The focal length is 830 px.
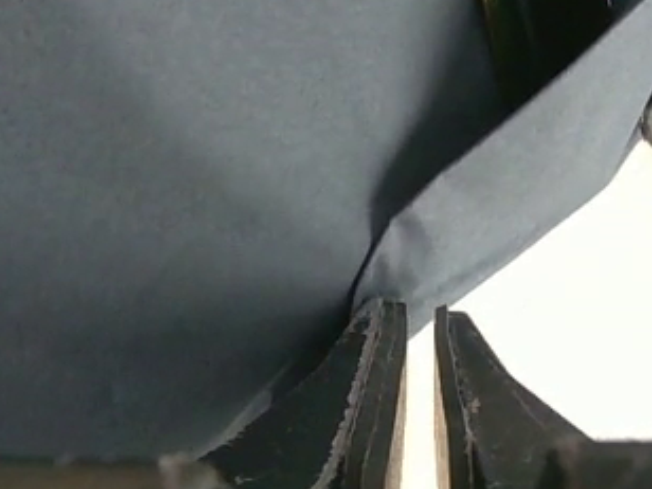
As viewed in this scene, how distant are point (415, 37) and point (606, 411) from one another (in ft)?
0.492

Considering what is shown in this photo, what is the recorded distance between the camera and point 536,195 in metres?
0.166

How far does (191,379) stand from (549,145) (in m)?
0.079

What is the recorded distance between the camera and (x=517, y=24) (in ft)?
0.478

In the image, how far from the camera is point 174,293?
0.410 feet

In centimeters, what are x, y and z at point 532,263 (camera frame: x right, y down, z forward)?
(4.6, 0.4, 18.3)

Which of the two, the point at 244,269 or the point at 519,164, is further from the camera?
the point at 519,164

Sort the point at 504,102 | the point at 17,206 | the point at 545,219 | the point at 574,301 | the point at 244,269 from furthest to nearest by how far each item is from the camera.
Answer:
1. the point at 574,301
2. the point at 545,219
3. the point at 504,102
4. the point at 244,269
5. the point at 17,206

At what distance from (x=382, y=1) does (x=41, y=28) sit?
0.169 ft

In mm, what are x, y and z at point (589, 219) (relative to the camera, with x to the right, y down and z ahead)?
(63, -6, 192)

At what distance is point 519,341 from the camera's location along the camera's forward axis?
192 millimetres

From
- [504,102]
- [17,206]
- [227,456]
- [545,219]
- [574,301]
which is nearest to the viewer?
[227,456]

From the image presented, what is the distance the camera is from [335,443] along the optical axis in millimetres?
85

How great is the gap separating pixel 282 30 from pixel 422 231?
5.0cm

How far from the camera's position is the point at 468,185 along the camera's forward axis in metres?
0.152

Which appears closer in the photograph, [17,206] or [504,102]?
[17,206]

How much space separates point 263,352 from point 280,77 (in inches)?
1.82

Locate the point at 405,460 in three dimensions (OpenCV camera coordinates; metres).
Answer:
(0.018, 0.047, 0.182)

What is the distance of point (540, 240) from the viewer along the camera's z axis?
0.181 meters

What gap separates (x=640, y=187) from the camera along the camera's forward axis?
20.1 cm

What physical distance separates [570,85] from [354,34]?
0.046 m

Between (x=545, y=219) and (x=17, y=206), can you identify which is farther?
(x=545, y=219)

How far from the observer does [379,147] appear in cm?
13.9
